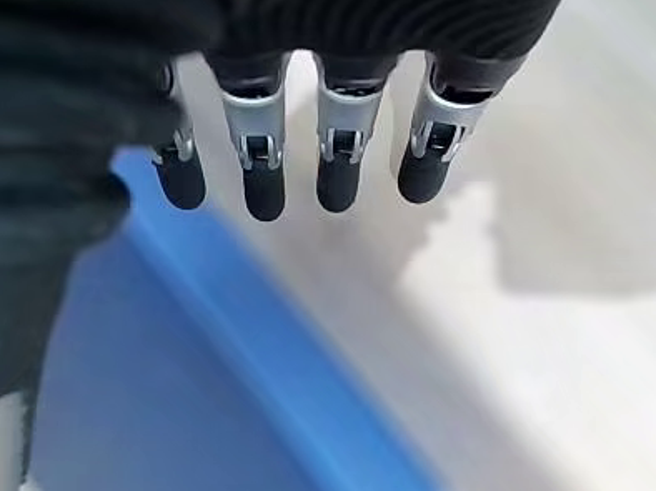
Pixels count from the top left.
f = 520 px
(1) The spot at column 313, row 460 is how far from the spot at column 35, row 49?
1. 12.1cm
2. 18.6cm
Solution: 1.
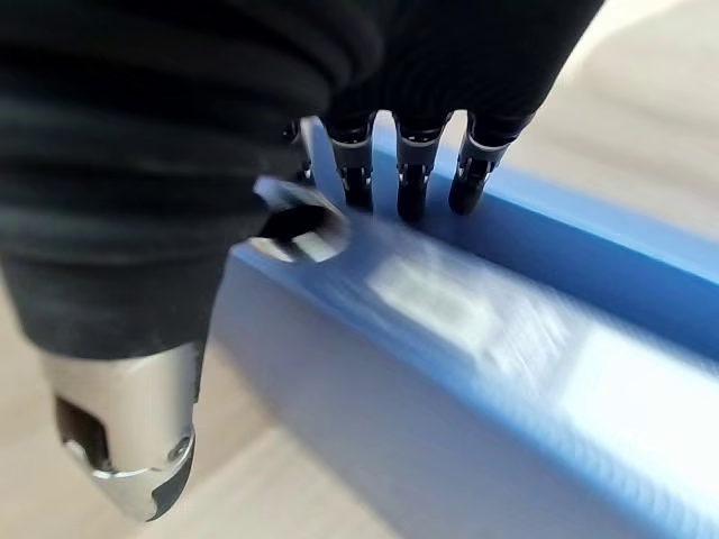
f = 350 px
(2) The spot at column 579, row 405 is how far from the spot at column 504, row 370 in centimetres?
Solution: 2.4cm
